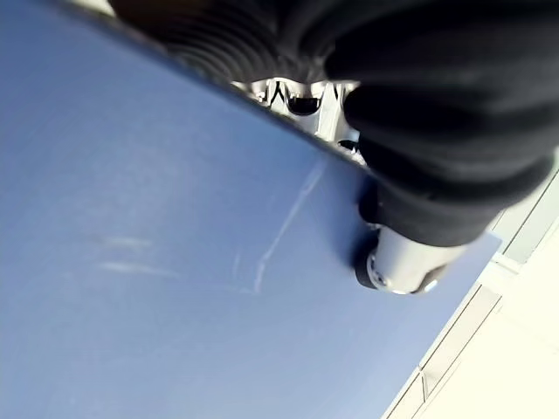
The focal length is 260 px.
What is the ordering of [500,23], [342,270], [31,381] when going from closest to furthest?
[500,23] → [31,381] → [342,270]

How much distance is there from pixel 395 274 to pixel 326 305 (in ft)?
0.084

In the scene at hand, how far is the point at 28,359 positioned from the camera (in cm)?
5.4

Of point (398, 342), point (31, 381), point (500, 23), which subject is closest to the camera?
point (500, 23)

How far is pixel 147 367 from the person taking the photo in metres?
0.071

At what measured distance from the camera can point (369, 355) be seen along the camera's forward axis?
0.362 ft

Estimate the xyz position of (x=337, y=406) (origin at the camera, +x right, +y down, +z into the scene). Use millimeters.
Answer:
(22, 81, 113)

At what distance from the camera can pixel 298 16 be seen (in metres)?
0.041

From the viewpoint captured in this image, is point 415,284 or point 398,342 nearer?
point 415,284

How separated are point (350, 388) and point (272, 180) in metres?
0.101

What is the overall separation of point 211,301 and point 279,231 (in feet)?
0.082

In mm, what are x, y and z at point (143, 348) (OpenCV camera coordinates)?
(-36, 34, 67)

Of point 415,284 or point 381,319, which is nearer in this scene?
point 415,284

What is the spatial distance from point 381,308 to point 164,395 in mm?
79

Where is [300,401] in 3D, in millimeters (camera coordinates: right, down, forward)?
(6, 74, 107)

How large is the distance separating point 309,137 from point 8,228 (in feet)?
0.198

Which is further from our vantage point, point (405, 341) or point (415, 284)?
point (405, 341)

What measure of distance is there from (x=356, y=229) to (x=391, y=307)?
0.146ft

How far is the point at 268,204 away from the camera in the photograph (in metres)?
0.064

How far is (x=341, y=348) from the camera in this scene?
0.101m

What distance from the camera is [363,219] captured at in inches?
3.10

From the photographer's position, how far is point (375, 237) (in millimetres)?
83

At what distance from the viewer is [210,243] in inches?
2.42
